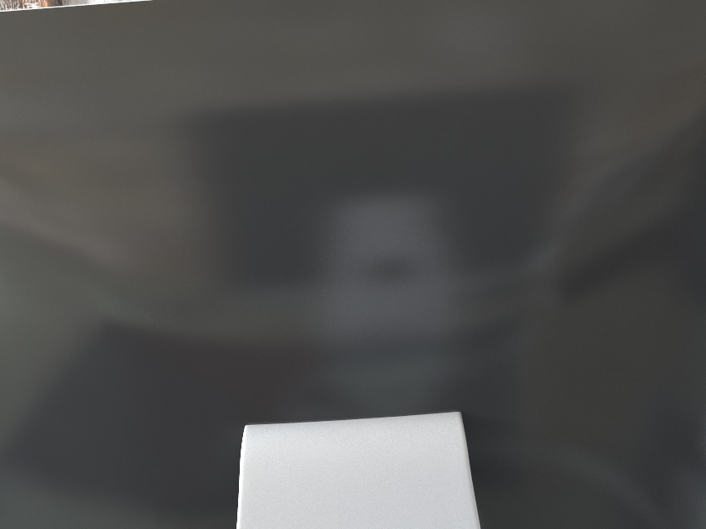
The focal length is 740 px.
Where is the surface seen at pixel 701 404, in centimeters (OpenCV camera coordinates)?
(17, 7, 37)

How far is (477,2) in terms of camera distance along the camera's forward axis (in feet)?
1.02

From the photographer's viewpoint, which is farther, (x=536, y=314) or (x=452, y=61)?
(x=536, y=314)

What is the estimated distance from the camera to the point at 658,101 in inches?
12.4

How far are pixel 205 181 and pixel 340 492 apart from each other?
158 millimetres

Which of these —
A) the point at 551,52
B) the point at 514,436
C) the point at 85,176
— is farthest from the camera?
the point at 514,436

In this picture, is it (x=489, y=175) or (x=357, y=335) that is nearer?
(x=489, y=175)

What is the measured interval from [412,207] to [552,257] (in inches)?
2.7

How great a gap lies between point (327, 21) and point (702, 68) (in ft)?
0.54

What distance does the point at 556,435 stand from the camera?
1.21 feet

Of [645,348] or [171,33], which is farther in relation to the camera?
[645,348]

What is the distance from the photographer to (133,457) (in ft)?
1.25

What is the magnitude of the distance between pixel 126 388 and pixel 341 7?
0.21 metres

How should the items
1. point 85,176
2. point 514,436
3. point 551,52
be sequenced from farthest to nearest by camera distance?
point 514,436 → point 85,176 → point 551,52

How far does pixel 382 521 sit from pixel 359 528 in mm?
11

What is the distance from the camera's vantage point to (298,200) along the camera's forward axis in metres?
0.33

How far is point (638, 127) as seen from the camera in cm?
32

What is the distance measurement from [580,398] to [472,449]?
0.06m

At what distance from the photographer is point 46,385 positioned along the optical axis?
0.37 m

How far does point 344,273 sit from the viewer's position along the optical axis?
340 millimetres

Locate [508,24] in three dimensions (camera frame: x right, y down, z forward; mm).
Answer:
(68, -105, 313)

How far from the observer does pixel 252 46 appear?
1.05ft

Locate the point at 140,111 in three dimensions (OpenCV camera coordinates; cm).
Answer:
(-9, -7, 33)
